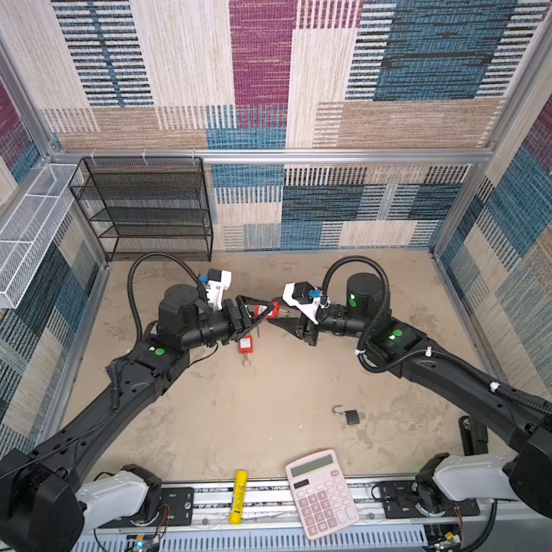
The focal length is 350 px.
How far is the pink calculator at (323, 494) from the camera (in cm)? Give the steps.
Opposite edges: (297, 502), (349, 485)
Physical span ≈ 11.9 cm
Span in the image = √((349 − 297)² + (502 − 485)²) = 55 px
Distance from the camera = focal length × physical span / span in the image = 350 × 11.9 / 55 = 75.7 cm
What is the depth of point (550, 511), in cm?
43.6
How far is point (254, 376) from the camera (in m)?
0.94
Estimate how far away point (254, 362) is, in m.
0.96
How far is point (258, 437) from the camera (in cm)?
84.4
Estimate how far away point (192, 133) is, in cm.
93.7
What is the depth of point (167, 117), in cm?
90.1
